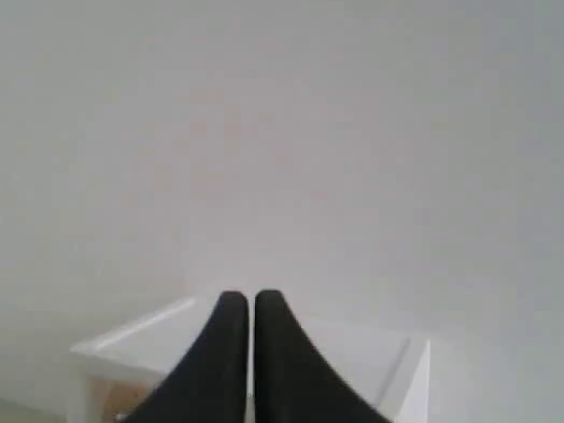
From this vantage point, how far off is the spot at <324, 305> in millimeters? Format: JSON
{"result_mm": 681}
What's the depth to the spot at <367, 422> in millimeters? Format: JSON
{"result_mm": 71}
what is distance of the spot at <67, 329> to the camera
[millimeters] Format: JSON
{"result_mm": 828}
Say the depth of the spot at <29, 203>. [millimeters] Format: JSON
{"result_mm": 820}
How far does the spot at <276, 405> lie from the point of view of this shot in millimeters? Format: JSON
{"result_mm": 75}
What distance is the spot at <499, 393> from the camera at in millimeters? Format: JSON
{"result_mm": 628}
